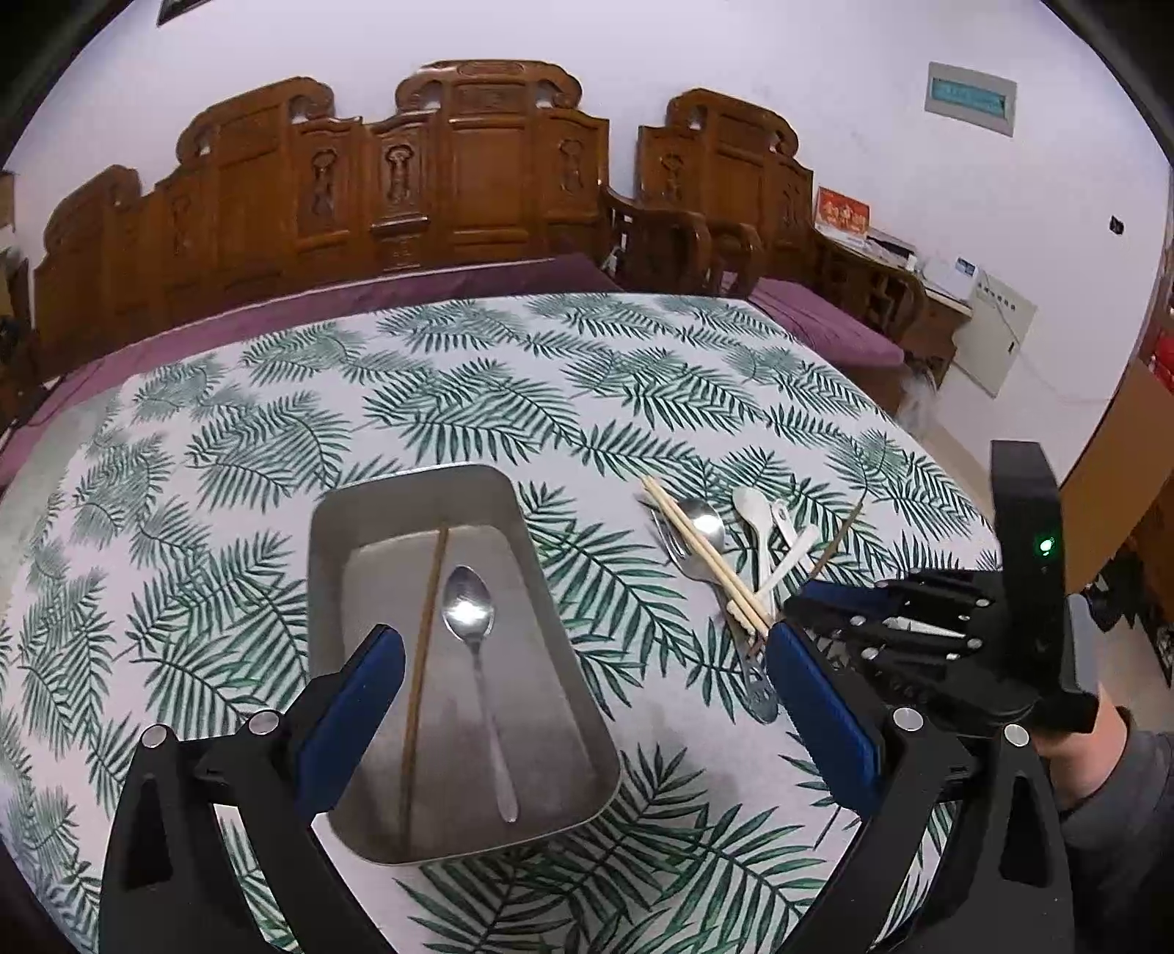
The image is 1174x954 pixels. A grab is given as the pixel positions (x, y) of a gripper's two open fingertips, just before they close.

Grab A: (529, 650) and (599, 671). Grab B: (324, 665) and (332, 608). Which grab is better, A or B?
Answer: A

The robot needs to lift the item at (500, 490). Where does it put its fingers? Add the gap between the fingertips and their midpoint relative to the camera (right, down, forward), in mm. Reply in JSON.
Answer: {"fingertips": [[485, 556], [592, 607]], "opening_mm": 70, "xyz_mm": [-28, 47, 252]}

